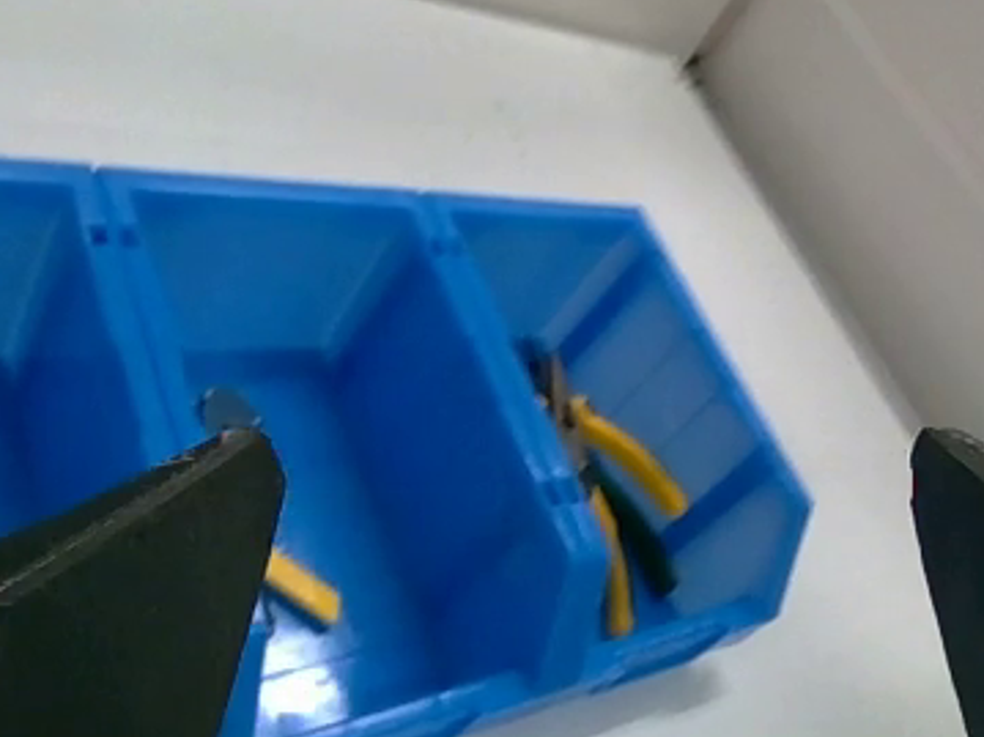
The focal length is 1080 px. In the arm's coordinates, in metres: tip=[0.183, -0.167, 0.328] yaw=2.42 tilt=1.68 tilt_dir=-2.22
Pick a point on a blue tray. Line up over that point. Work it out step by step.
Blue tray: pixel (28, 324)
Where the gripper would land: below the picture
Offset right in the picture ≈ -0.108 m
Offset up in the picture ≈ 0.224 m
Picture right, in the arm's axes = (cos(yaw), sin(yaw)) = (cos(2.42), sin(2.42)) = (-0.751, 0.661)
Picture up, in the arm's axes = (-sin(yaw), cos(yaw)) = (-0.661, -0.751)
Move = offset right × picture right + offset up × picture up = -0.108 × (-0.751, 0.661) + 0.224 × (-0.661, -0.751) = (-0.067, -0.240) m
New position = tip + move = (0.183, -0.167) + (-0.067, -0.240) = (0.116, -0.407) m
Length of the move = √((-0.067)² + (-0.240)²) = 0.249 m
Lined up to begin with (within 0.02 m)? 0.249 ≥ 0.02, so no
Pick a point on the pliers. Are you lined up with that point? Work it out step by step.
Pliers: pixel (582, 428)
Where the gripper would land: below the picture
Offset right in the picture ≈ 0.159 m
Offset up in the picture ≈ 0.297 m
Picture right, in the arm's axes = (cos(yaw), sin(yaw)) = (cos(2.42), sin(2.42)) = (-0.751, 0.661)
Picture up, in the arm's axes = (-sin(yaw), cos(yaw)) = (-0.661, -0.751)
Move = offset right × picture right + offset up × picture up = 0.159 × (-0.751, 0.661) + 0.297 × (-0.661, -0.751) = (-0.316, -0.118) m
New position = tip + move = (0.183, -0.167) + (-0.316, -0.118) = (-0.133, -0.285) m
Length of the move = √((-0.316)² + (-0.118)²) = 0.337 m
Lined up (within 0.02 m)? 0.337 ≥ 0.02, so no
